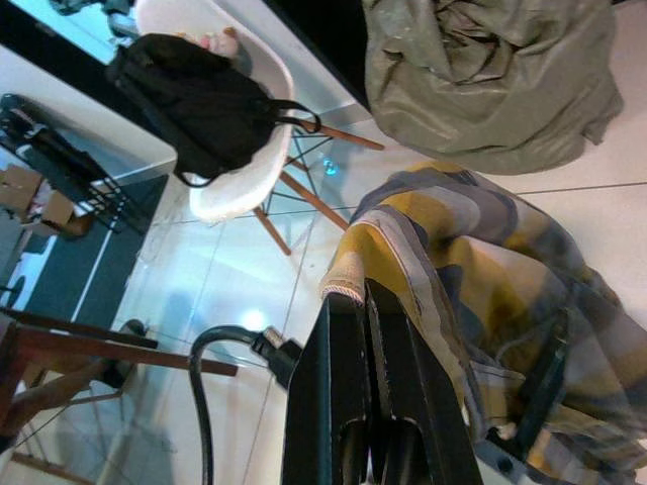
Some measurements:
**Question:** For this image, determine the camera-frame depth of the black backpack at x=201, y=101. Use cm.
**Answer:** 92.3

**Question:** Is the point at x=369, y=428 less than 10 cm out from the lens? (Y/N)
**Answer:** Y

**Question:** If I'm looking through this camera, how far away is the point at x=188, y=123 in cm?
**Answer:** 95.7

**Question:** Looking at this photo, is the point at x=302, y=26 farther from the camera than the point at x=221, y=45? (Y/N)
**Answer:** Y

